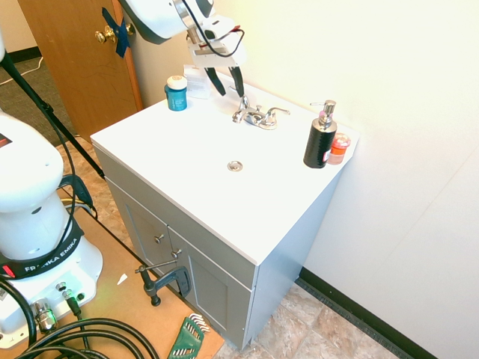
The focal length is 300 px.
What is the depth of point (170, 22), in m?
0.646
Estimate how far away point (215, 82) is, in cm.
88.4
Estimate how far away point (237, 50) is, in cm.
73.7
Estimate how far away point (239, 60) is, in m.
0.746
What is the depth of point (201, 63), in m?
0.857
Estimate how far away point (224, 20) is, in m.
0.730
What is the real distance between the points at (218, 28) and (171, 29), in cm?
11.5
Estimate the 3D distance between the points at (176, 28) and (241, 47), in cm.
16.6
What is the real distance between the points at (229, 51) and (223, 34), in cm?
3.9
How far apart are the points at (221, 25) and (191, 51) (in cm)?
16.6
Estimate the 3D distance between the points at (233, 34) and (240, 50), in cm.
3.9
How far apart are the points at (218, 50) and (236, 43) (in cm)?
5.9
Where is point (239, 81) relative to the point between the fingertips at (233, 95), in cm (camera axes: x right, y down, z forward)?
1.6, -2.0, -6.9
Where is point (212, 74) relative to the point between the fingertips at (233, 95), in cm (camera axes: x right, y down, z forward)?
-6.1, -5.7, -1.6
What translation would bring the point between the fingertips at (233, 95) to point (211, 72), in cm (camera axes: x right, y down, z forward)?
-6.5, -6.1, -1.6
